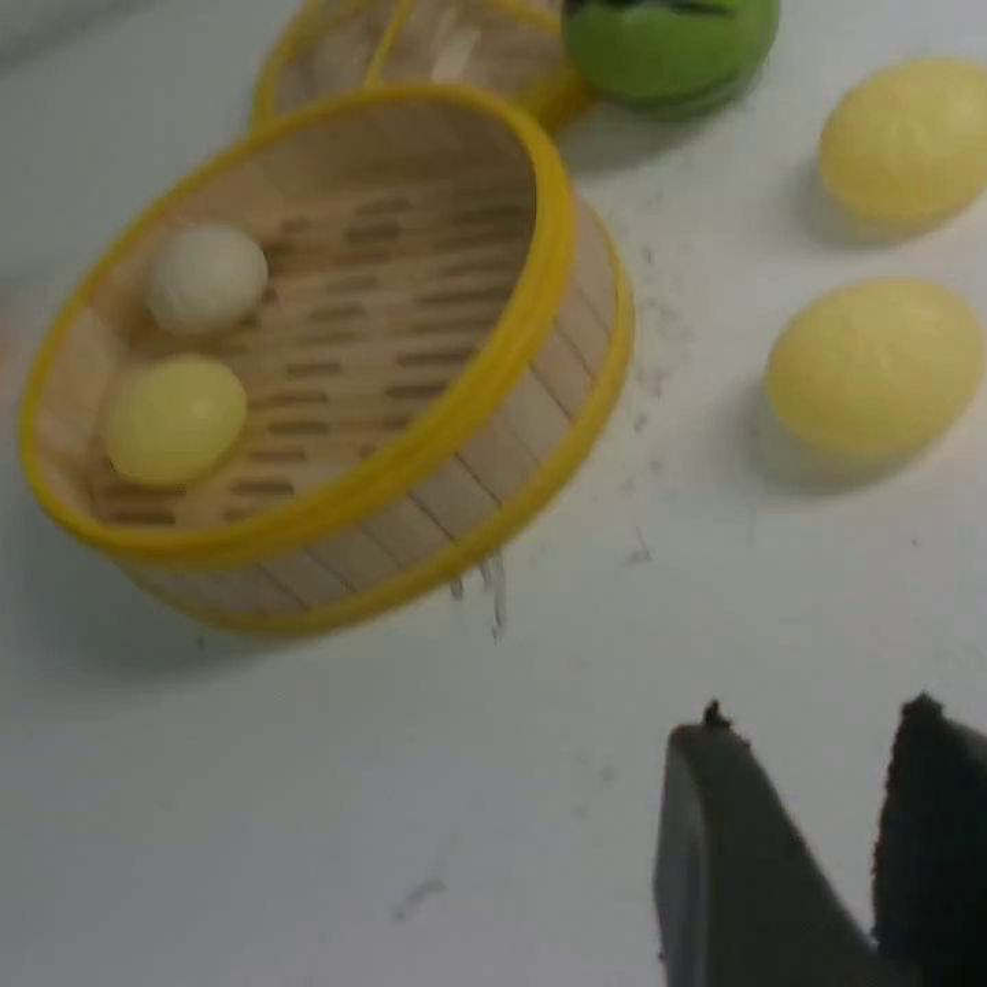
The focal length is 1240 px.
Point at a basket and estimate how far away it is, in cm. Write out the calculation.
Pixel: (427, 354)
Edges: (80, 537), (580, 204)
Size in the image = √((580 - 80)² + (537 - 204)²) = 601 px
Real size ≈ 19.1 cm
Depth = focal length · real size / size in the image = 1240 · 19.1 / 601 = 39.4 cm
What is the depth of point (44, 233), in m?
0.67
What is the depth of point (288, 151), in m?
0.51
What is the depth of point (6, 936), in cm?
41.8
